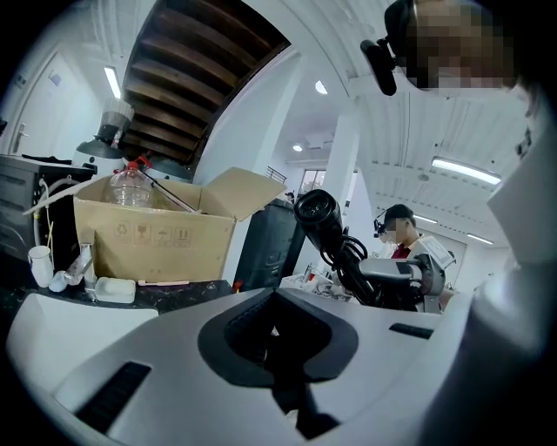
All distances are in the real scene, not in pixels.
From the point at (x=250, y=226) to the point at (x=221, y=159) it is 722 mm.
Of the point at (x=201, y=260) and the point at (x=221, y=159), the lower depth value goes to the point at (x=201, y=260).
In this image, the depth of the point at (x=250, y=226) is roughly 1006 mm.
